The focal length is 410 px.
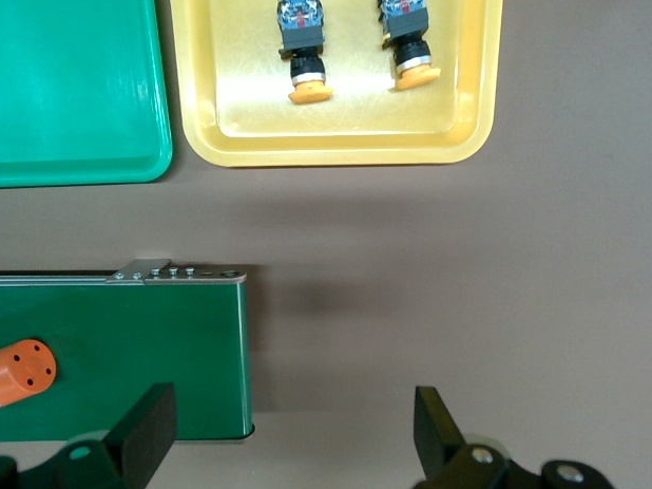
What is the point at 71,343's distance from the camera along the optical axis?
0.35 meters

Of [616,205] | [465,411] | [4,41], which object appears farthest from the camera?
[465,411]

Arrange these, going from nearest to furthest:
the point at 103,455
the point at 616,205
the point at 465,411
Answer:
the point at 103,455, the point at 616,205, the point at 465,411

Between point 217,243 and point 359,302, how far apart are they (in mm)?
152

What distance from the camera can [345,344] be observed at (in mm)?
425

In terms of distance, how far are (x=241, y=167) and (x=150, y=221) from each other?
0.10 m

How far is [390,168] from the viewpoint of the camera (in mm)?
383

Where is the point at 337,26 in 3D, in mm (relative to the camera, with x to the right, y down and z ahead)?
(10, -190, 356)

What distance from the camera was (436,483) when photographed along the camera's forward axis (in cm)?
8.9

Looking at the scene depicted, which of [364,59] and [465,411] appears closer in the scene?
[364,59]

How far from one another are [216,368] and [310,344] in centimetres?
10.4

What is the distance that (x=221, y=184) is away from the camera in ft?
1.26

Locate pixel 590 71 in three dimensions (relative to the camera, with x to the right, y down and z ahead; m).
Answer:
(0.238, -0.156, 0.365)

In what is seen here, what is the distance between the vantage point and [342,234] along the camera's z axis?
39.7 centimetres

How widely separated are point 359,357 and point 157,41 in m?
0.35

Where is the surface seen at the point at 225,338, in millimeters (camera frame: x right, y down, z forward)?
(-87, 81, 353)

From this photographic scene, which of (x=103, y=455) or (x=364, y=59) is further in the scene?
(x=364, y=59)

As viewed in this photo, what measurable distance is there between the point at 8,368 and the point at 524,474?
1.236ft

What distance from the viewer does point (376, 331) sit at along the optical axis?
422mm

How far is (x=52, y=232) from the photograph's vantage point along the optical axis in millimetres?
393

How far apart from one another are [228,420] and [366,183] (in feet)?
0.83

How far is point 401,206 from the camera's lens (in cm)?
39.2

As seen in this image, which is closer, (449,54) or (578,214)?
(449,54)
